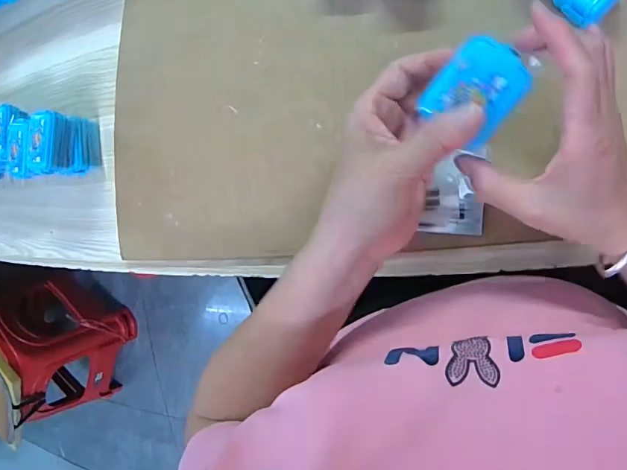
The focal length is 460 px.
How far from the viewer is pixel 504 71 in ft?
0.70

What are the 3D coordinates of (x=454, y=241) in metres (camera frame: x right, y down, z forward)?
(0.114, 0.006, 0.362)

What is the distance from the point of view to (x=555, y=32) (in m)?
0.17

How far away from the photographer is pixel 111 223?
0.47 m

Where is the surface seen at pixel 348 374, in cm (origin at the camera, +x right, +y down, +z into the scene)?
(1.8, 8.4, 26.8)

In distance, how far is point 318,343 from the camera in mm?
309

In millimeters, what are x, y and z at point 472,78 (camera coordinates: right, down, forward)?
(81, -82, 219)

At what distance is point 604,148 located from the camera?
195 millimetres

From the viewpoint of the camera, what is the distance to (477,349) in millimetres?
257

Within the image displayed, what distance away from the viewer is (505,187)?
236mm

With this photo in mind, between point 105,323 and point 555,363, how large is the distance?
131.3cm

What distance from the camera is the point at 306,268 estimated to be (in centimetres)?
28.6

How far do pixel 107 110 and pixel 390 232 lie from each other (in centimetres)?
38.0

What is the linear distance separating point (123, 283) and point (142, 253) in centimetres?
112.2

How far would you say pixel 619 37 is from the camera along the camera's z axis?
294 mm
